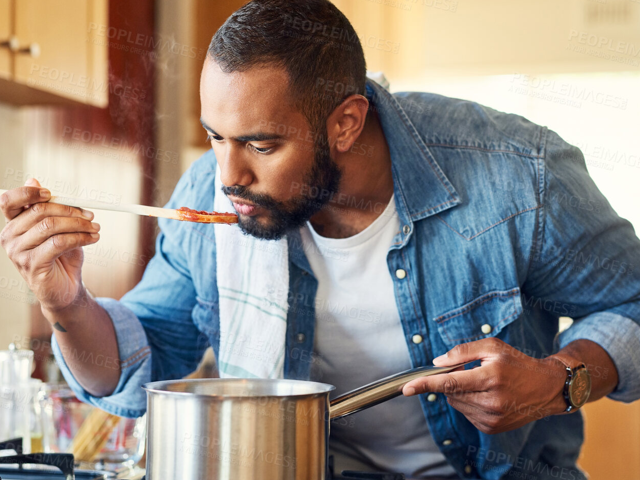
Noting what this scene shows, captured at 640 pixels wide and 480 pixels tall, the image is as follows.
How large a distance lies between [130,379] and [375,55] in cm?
196

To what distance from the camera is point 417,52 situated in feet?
10.3

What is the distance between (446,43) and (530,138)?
3.14 metres

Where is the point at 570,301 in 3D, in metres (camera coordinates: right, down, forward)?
(0.38, 0.09, 1.22)

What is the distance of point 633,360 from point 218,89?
2.23ft

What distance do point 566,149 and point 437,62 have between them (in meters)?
3.09

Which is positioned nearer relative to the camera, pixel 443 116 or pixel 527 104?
pixel 443 116

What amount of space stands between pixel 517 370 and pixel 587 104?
3139 millimetres

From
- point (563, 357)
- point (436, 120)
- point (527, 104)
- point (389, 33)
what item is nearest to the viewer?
point (563, 357)

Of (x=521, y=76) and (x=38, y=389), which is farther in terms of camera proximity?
(x=521, y=76)

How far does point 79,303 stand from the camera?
1.07m

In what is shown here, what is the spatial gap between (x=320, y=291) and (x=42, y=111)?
44.6 inches

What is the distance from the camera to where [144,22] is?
2.64 metres

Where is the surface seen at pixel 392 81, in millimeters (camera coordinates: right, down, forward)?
(265, -578, 2958)

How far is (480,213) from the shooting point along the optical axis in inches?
46.6

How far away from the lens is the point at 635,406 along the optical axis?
2.73m

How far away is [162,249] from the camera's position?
4.39ft

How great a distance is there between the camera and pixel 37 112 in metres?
2.01

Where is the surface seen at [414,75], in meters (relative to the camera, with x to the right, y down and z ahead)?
(0.36, -0.62, 3.07)

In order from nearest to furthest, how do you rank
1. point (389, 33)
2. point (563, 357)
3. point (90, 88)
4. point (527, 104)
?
point (563, 357) < point (90, 88) < point (389, 33) < point (527, 104)

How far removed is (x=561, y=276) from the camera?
1.19 meters

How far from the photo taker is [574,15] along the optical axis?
4.10 meters
